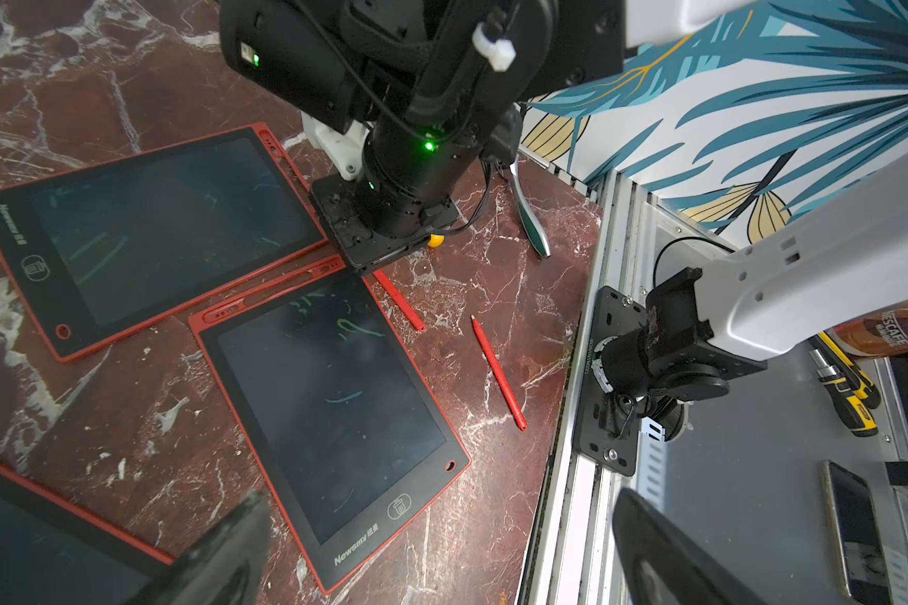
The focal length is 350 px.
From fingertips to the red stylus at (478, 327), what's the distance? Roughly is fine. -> 27 cm
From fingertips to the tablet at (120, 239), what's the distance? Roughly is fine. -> 34 cm
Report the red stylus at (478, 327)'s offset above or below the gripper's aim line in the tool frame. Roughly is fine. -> down 9 cm
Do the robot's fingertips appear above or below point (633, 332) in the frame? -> below
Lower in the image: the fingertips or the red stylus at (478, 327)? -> the fingertips
